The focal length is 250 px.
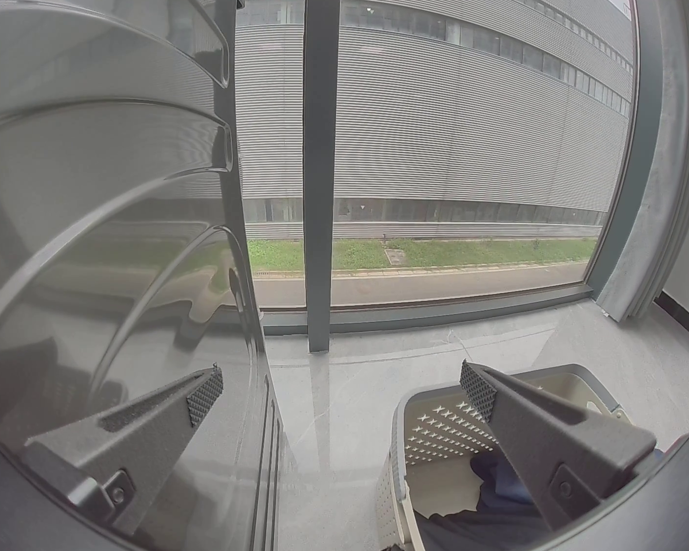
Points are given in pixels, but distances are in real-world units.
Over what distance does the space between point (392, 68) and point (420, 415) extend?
2.531 feet

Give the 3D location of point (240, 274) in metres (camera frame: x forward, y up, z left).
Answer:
(0.282, 0.000, 0.120)

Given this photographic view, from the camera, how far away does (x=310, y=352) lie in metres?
0.812

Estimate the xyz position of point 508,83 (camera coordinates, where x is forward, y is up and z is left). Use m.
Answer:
(0.566, 0.576, -0.522)

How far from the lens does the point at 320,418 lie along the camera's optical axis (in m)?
0.627

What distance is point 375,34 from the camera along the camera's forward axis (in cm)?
47.3

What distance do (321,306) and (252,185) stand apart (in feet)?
1.256

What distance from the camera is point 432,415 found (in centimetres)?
36.6

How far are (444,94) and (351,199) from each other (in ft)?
1.345

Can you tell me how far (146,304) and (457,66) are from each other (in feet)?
2.779

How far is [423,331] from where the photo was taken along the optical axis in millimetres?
913

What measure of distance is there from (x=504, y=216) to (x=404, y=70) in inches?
24.10

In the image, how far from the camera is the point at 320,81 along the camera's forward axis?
1.353ft

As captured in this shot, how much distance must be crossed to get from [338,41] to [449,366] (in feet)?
3.033

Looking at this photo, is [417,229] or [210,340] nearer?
[210,340]

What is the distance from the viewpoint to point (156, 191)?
113 millimetres

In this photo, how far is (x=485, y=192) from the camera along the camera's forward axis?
2.501ft

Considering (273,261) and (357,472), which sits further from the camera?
(273,261)

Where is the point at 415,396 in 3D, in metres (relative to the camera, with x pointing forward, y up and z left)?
(0.324, -0.164, -0.095)

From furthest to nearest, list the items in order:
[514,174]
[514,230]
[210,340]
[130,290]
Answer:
[514,230] > [514,174] > [210,340] > [130,290]

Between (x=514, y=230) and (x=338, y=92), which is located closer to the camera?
(x=338, y=92)

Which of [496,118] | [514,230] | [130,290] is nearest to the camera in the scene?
[130,290]

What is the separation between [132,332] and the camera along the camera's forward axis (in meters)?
0.098
